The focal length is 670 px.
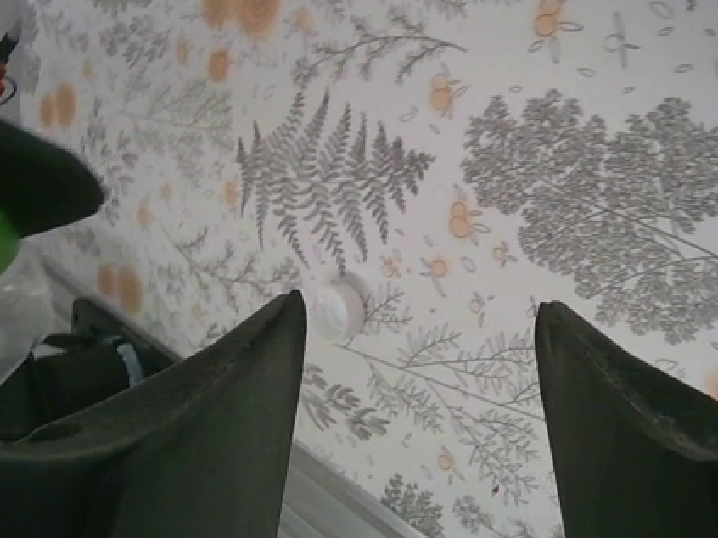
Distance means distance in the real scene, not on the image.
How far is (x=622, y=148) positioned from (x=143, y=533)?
22.6cm

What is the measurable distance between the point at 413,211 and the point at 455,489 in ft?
0.45

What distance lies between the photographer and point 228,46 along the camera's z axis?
418 mm

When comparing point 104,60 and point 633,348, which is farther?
point 104,60

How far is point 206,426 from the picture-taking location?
0.285ft

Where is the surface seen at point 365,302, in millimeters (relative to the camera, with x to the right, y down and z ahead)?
(4, 18, 359)

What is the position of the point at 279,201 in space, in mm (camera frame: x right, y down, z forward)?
(-47, -41, 401)

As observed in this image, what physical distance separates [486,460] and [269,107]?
23.2cm

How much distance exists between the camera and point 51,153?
147 millimetres

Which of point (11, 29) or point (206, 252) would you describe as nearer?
point (206, 252)

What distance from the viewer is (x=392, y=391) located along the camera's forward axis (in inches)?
13.88

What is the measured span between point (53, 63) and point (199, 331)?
0.30 m

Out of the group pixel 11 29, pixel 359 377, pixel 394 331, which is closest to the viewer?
pixel 394 331

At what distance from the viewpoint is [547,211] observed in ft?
0.90

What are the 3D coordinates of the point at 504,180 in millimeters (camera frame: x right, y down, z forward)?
(64, -38, 286)

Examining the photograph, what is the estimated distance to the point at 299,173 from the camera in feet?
1.26

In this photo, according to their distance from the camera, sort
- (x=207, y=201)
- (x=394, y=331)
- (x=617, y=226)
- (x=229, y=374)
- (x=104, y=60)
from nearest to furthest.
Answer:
1. (x=229, y=374)
2. (x=617, y=226)
3. (x=394, y=331)
4. (x=207, y=201)
5. (x=104, y=60)

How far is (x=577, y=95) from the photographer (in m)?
0.26

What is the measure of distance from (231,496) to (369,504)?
0.30 m

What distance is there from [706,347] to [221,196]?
12.21 inches

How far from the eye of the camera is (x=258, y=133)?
1.333 feet

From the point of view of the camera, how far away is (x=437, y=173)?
0.31 metres

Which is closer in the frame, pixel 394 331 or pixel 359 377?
pixel 394 331
